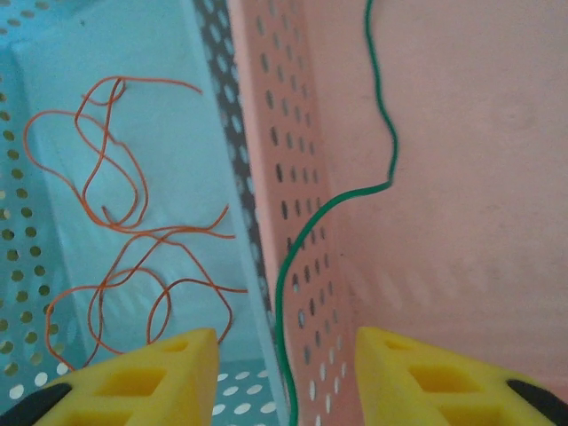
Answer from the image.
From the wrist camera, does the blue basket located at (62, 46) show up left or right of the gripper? Left.
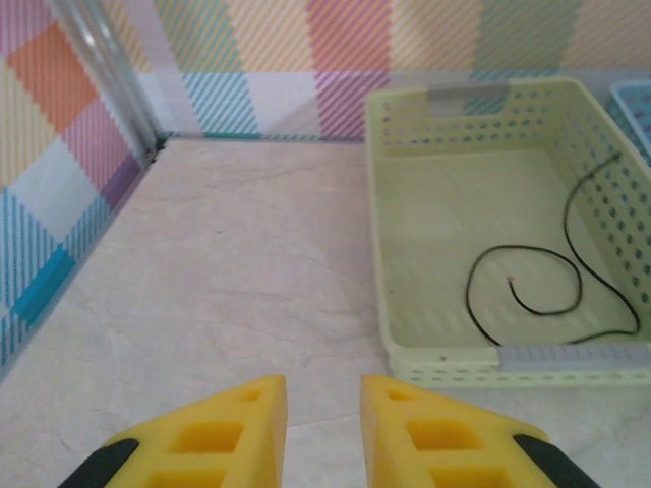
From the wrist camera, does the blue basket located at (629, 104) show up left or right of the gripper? Right.
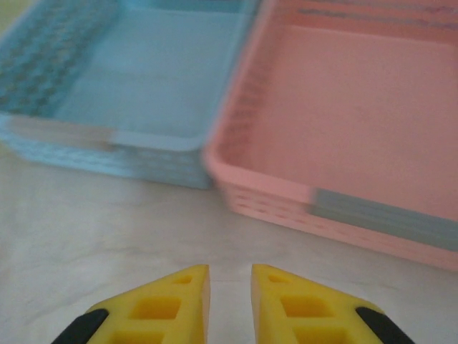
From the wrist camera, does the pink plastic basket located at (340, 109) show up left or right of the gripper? Right.
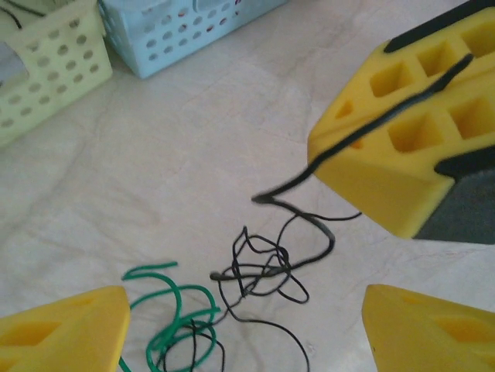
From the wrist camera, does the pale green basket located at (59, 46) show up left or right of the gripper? Left.
